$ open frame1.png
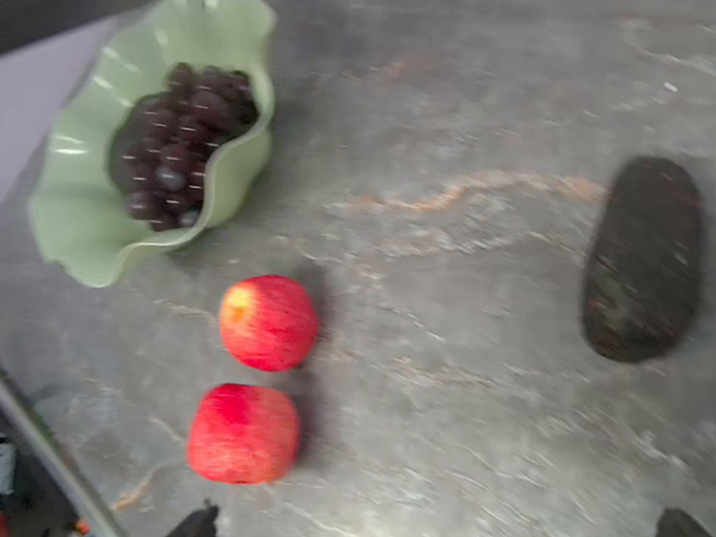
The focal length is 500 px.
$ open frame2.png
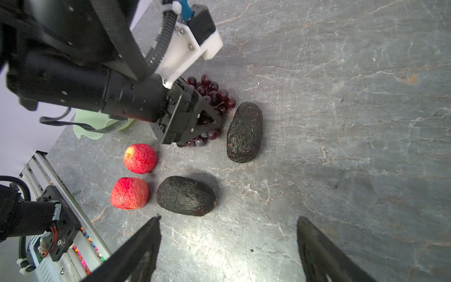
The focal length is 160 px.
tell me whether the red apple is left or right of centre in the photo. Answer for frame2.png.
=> left
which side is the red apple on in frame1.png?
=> left
